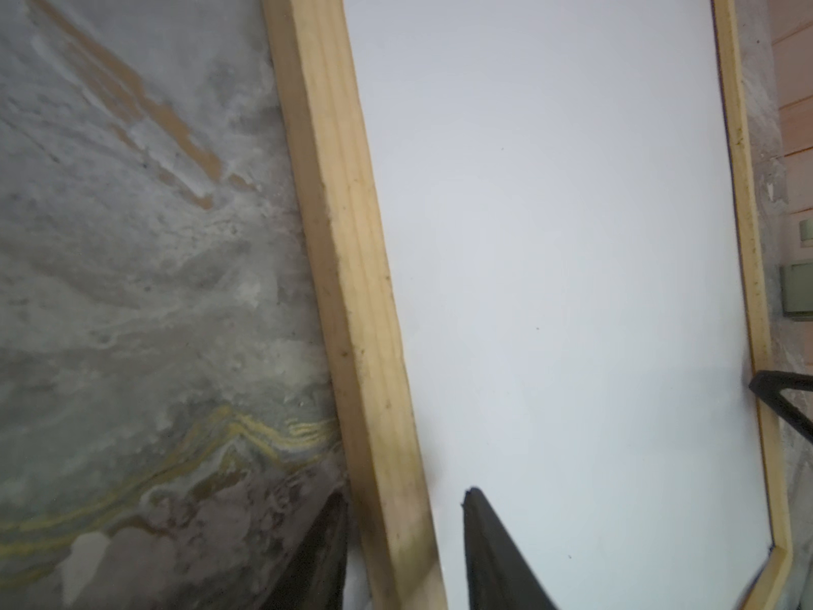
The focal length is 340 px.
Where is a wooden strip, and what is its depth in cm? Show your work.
Pixel: (308, 24)
Edge pixels: (319, 310), (393, 297)
Apparent size = √((393 - 319)² + (310 - 297)²) = 75 px
True size ≈ 2.1 cm
Distance from the camera = focal length · true size / apparent size = 340 · 2.1 / 75 = 9.5 cm
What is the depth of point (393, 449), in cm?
8.7
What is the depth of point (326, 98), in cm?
8.8
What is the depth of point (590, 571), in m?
0.14
